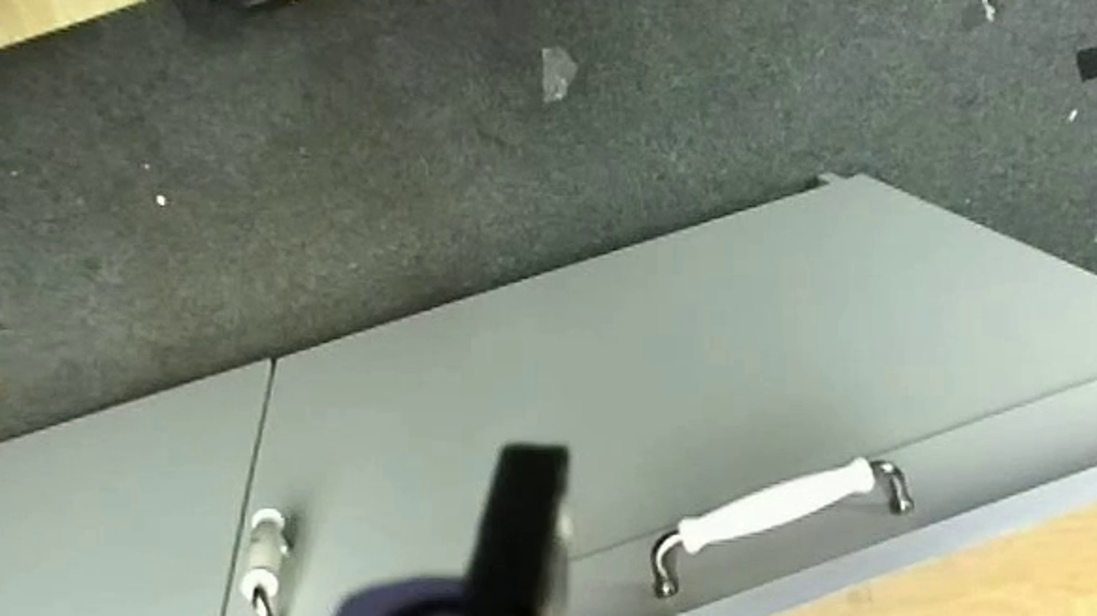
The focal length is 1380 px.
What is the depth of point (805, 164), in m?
1.489
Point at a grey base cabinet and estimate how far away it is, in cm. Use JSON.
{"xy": [719, 343], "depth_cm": 107.2}
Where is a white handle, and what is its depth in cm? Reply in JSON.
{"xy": [781, 505], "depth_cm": 75.2}
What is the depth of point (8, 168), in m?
1.342
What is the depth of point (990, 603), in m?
0.665
